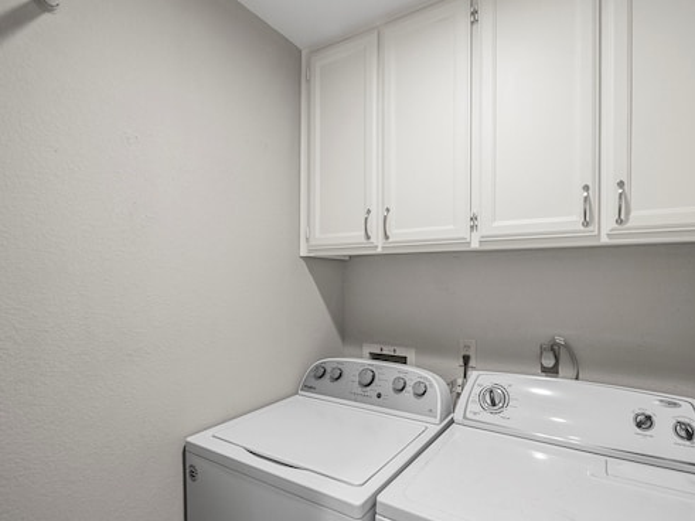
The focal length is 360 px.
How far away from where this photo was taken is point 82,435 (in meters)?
0.99

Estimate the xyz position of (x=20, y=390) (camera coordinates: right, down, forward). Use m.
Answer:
(-0.75, 0.31, 0.90)

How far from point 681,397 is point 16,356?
72.7 inches

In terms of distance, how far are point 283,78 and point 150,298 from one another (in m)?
1.05

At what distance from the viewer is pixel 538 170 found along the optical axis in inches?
43.1

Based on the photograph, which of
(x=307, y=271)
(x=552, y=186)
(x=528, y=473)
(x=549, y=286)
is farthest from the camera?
(x=307, y=271)

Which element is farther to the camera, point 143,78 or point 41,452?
point 143,78

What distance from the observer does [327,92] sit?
5.28 feet

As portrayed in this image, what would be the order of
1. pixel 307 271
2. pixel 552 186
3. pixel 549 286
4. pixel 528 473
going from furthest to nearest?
pixel 307 271
pixel 549 286
pixel 552 186
pixel 528 473

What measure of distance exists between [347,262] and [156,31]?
1176mm

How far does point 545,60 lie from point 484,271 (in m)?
0.79

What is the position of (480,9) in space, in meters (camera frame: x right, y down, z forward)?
(0.46, -0.85, 1.23)

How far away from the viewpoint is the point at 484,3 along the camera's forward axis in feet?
4.01

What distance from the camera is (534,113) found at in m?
1.11

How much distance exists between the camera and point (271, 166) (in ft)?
5.04

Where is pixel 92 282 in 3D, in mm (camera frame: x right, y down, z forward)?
(-666, 65, 1028)

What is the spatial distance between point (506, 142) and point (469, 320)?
76 cm

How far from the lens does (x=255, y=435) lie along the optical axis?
120cm

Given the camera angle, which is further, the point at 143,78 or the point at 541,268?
the point at 541,268

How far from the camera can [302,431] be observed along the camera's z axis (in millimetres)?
1217

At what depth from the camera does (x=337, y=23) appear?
4.94 feet

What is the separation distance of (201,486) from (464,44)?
1.71m
